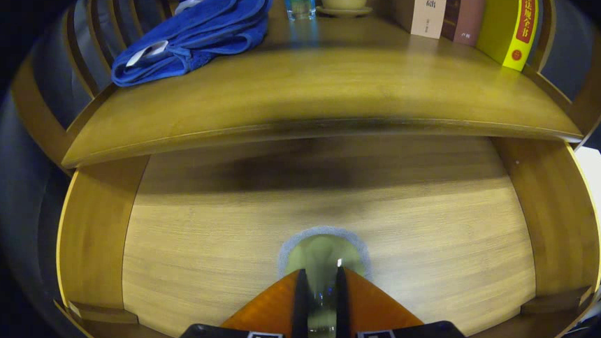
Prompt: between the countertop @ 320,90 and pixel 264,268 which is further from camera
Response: Pixel 264,268

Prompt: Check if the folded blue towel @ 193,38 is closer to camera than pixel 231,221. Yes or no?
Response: Yes

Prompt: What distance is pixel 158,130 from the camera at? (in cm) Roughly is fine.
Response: About 14 centimetres

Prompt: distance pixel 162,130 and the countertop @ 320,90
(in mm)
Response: About 111 millimetres

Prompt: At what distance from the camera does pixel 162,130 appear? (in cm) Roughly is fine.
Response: About 14 centimetres

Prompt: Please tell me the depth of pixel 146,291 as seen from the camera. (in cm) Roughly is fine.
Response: About 19 centimetres

